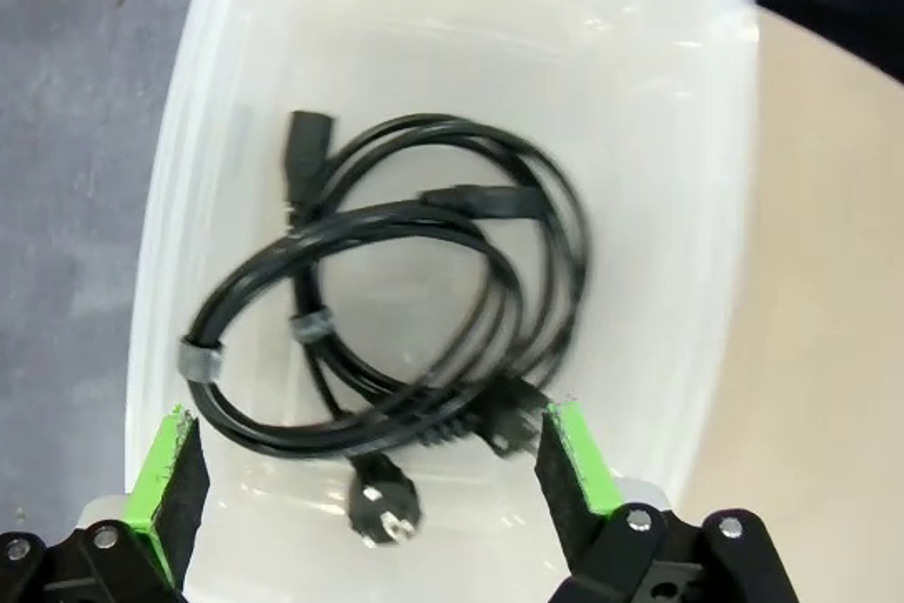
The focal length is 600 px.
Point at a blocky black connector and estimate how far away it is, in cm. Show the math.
Pixel: (383, 500)
Edges: (348, 499), (417, 499)
Span in the image = 417 - 348 = 69 px
Physical span ~ 3.3 cm
Depth = focal length * physical span / span in the image = 600 * 3.3 / 69 = 28.7 cm
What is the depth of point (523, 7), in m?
0.30
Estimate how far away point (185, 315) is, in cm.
22.4
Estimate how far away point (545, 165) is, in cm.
27.6
